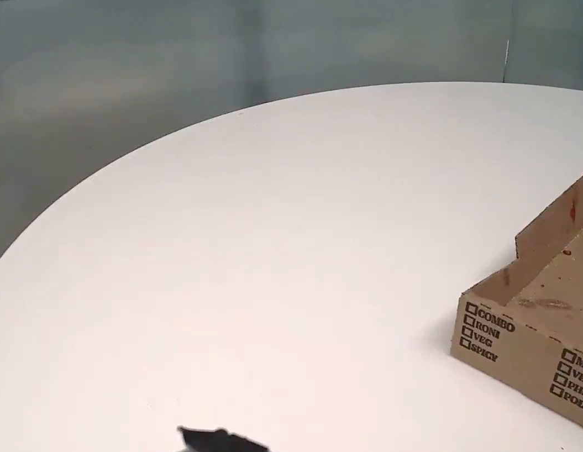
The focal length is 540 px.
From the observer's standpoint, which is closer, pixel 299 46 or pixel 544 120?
pixel 544 120

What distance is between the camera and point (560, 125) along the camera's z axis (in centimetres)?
66.6

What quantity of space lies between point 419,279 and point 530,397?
0.123 m

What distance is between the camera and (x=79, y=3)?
71.3 centimetres

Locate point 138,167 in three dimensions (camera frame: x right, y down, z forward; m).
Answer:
(-0.168, -0.070, 0.600)

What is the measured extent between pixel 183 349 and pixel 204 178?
0.863 feet

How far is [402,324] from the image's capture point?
1.149 feet

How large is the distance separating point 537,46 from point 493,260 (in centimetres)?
79.0

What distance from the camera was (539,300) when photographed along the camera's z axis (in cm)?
36.6

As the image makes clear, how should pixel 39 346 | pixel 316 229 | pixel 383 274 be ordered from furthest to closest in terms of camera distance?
pixel 316 229 → pixel 383 274 → pixel 39 346

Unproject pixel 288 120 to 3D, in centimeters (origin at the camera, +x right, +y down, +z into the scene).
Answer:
(-0.2, -13.7, 70.7)

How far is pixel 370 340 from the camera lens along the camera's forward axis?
33.7cm

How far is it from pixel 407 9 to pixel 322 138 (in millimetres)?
393

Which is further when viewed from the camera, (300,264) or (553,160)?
(553,160)

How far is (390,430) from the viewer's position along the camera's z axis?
0.274 meters

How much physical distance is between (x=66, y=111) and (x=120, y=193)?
302mm

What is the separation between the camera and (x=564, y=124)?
671 millimetres

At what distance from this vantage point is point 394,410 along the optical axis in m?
0.286

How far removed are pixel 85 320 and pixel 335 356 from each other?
0.578 feet

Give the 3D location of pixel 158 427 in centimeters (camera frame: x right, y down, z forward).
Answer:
(-7.1, 10.8, 27.6)

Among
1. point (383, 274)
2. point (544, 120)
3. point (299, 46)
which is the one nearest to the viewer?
point (383, 274)

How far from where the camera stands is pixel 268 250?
0.435 m

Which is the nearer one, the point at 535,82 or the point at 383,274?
the point at 383,274
